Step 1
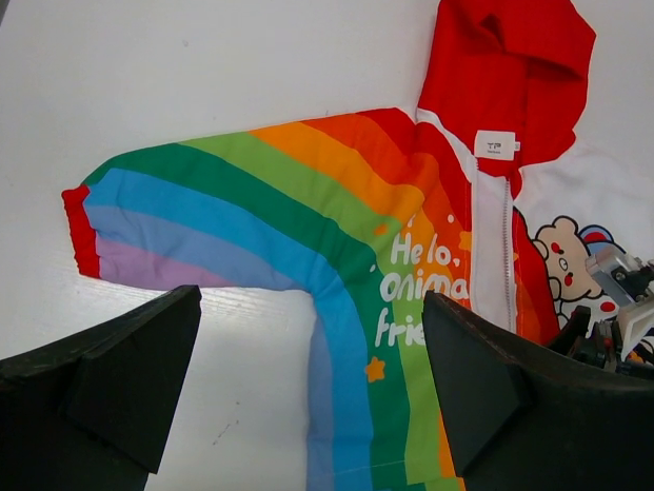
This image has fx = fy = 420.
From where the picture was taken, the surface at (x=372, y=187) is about 41 centimetres away.
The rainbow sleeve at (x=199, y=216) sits 36 centimetres from the camera.
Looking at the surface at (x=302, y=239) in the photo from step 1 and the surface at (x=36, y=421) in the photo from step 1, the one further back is the surface at (x=302, y=239) in the photo from step 1.
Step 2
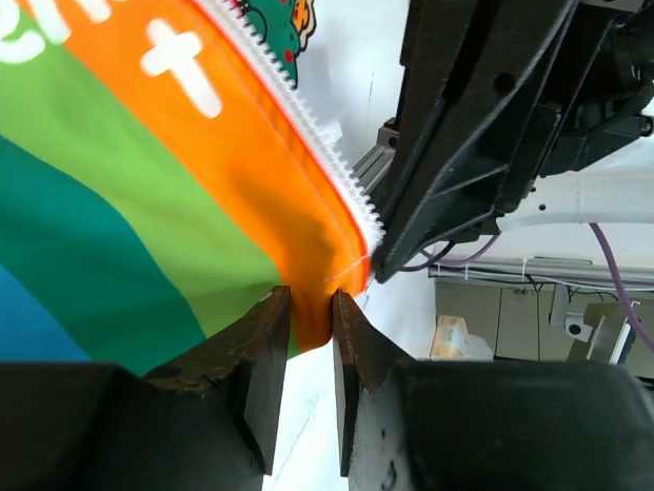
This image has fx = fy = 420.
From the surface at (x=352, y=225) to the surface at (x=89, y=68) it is 9 centimetres.
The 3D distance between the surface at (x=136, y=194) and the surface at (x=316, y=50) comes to 29 centimetres.
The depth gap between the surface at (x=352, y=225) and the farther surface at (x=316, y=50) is 23 centimetres.
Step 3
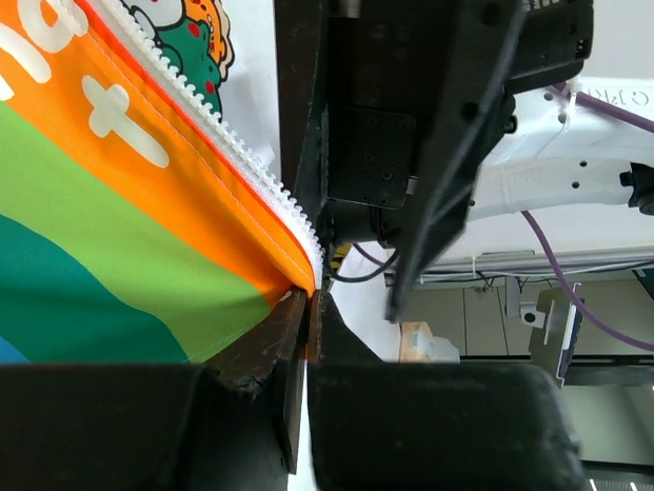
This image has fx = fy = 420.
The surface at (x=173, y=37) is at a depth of 28 centimetres.
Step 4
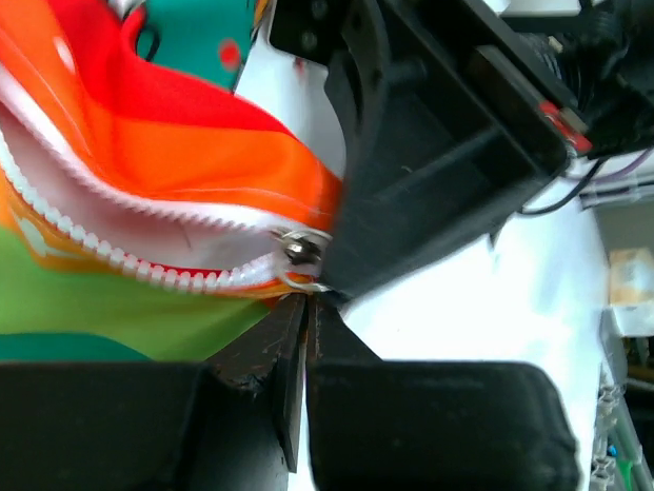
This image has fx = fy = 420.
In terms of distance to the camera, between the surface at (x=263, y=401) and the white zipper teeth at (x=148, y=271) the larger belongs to the white zipper teeth at (x=148, y=271).
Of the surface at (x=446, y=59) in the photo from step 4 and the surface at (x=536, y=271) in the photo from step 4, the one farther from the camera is the surface at (x=536, y=271) in the photo from step 4.
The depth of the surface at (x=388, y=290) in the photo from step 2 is 62 centimetres.
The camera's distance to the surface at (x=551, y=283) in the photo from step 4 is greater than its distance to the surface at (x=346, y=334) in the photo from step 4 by 44 centimetres.
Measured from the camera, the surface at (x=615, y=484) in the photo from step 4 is 57 centimetres away.
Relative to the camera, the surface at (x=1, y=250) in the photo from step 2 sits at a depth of 11 centimetres.
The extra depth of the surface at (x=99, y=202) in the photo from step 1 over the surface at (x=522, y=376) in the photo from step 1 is 27 centimetres.
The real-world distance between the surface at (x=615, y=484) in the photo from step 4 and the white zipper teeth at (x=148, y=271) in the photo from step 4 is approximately 72 centimetres.
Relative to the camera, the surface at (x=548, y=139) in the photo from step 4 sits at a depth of 13 centimetres.
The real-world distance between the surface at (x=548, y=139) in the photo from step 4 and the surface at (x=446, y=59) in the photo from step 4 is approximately 5 centimetres.
